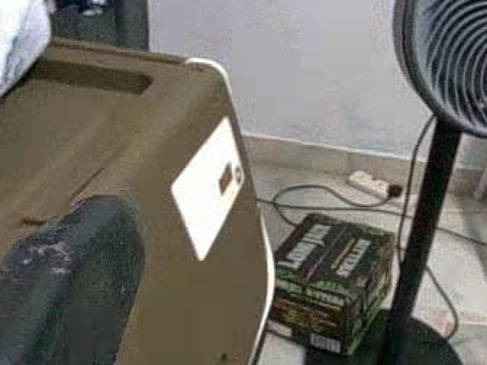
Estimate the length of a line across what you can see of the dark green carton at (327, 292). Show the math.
Physical span ≈ 25.3 cm
Endpoints: (314, 346), (346, 221)
Span in the image = √((346 - 314)² + (346 - 221)²) = 129 px
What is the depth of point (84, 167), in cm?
27.9
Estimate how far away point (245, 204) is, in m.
0.41
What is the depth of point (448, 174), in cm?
83.6
